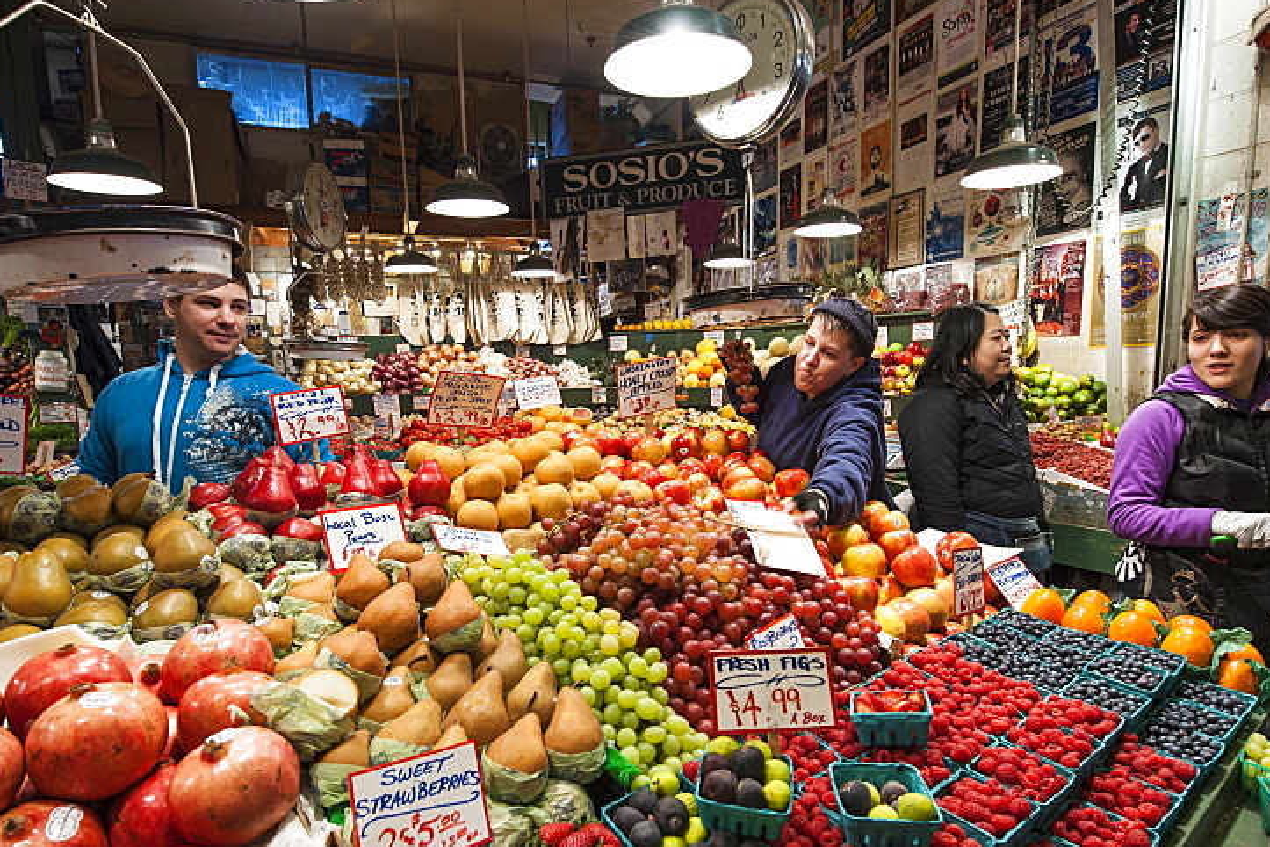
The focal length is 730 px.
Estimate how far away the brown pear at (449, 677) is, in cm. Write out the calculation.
Edges: (469, 656), (431, 699)
Real size ≈ 11.7 cm
Size in the image = √((469 - 431)² + (699 - 656)²) = 57 px
Depth = focal length × real size / size in the image = 730 × 11.7 / 57 = 149.8 cm
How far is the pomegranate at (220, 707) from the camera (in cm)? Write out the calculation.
Edges: (177, 718), (276, 681)
Real size ≈ 16.8 cm
Size in the image = √((276 - 177)² + (718 - 681)²) = 106 px
Depth = focal length × real size / size in the image = 730 × 16.8 / 106 = 115.7 cm
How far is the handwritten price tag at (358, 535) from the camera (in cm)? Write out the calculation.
Edges: (325, 541), (405, 528)
Real size ≈ 22.1 cm
Size in the image = √((405 - 325)² + (541 - 528)²) = 81 px
Depth = focal length × real size / size in the image = 730 × 22.1 / 81 = 199.2 cm
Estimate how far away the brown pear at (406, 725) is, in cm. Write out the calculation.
Edges: (378, 732), (441, 731)
Real size ≈ 11.3 cm
Size in the image = √((441 - 378)² + (732 - 731)²) = 63 px
Depth = focal length × real size / size in the image = 730 × 11.3 / 63 = 130.9 cm
